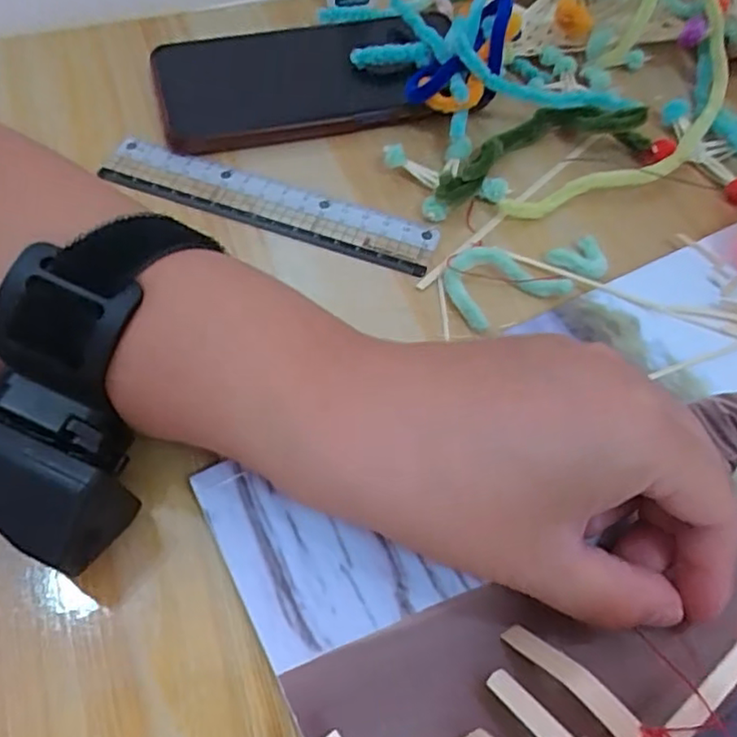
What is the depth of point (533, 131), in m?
0.290
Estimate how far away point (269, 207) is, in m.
0.284
